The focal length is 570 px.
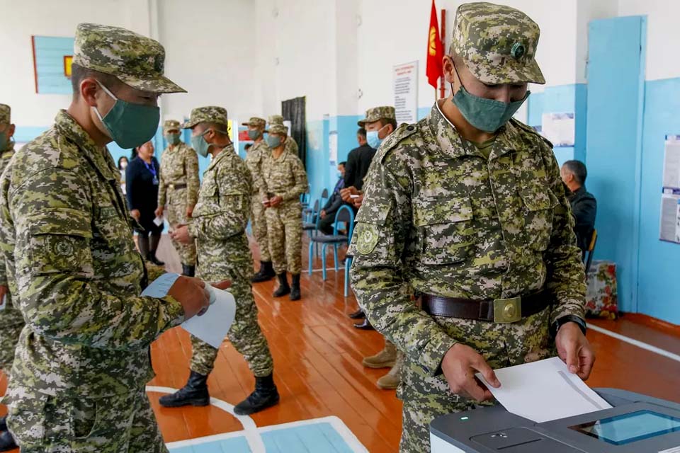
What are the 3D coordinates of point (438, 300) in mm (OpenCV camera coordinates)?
(239, 181, 1396)

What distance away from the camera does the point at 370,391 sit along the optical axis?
11.0 feet

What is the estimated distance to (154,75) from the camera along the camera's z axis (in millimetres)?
1488

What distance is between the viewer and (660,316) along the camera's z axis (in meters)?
4.26

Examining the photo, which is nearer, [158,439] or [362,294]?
[362,294]

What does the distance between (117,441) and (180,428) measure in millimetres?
1576

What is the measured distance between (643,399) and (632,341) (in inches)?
127

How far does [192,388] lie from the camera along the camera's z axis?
3.19 metres

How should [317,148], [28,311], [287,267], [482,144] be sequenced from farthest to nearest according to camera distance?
[317,148] → [287,267] → [482,144] → [28,311]

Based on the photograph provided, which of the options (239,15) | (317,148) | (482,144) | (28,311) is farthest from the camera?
(239,15)

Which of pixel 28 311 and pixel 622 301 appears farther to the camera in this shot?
pixel 622 301

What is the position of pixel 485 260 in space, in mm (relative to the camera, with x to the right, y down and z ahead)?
(348, 82, 1365)

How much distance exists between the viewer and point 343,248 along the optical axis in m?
8.27

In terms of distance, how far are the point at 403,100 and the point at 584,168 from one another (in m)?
2.99

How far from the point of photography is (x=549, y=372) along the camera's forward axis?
4.04 feet

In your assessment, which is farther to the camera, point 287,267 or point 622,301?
point 287,267

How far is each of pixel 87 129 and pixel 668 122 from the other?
3.97 meters

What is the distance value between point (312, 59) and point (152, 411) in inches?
334

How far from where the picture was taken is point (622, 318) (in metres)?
4.48

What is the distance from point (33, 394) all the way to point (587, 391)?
4.10 ft

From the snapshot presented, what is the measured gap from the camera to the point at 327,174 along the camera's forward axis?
9.16m

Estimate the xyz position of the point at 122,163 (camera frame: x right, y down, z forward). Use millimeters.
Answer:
(-3801, -1106, 9977)

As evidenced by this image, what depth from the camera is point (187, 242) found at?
10.2 feet
